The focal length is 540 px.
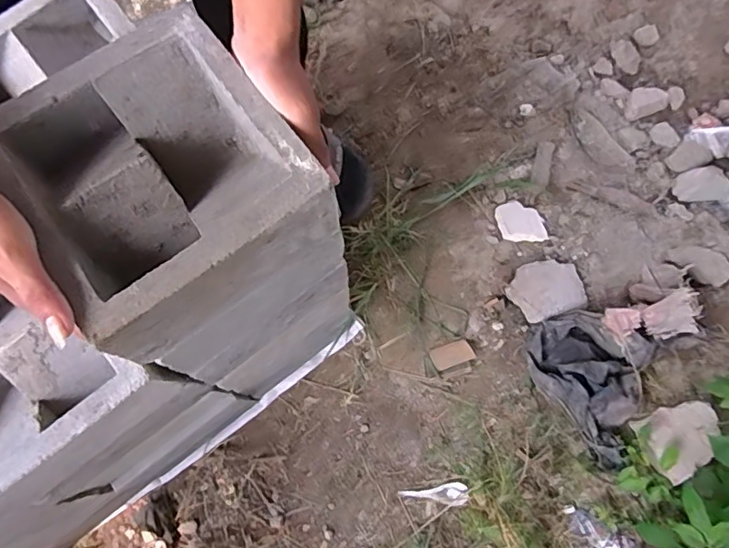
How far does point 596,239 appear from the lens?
101.7 centimetres

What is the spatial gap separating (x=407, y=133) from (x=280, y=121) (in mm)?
707

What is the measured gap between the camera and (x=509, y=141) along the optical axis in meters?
1.098

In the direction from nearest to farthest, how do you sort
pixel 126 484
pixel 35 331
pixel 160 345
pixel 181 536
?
pixel 160 345 → pixel 35 331 → pixel 126 484 → pixel 181 536

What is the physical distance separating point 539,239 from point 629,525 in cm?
48.6

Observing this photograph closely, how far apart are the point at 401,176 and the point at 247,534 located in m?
0.681

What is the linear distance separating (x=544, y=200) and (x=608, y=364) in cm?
33.6

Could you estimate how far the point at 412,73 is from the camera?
1.120 metres

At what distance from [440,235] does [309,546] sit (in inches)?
22.61

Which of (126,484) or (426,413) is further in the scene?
(426,413)

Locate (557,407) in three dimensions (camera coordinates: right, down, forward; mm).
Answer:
(313, 217, 874)

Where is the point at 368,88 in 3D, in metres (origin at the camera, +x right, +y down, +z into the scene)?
(0.008, -0.372, 1.081)

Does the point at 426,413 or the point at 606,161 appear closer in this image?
the point at 426,413

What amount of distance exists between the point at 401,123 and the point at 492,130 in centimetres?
19.3

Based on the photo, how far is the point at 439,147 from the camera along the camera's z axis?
1.073m

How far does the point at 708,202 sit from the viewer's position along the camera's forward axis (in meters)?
1.061

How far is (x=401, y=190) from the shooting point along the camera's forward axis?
101.5 cm

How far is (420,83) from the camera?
1.113 metres

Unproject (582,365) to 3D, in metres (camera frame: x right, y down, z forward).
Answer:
(0.345, 0.144, 0.851)

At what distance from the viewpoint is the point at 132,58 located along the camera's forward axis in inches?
16.41

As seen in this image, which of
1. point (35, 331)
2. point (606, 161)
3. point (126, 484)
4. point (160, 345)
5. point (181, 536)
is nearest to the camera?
point (160, 345)

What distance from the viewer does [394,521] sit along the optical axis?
2.885 feet

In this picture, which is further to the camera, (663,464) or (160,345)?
(663,464)
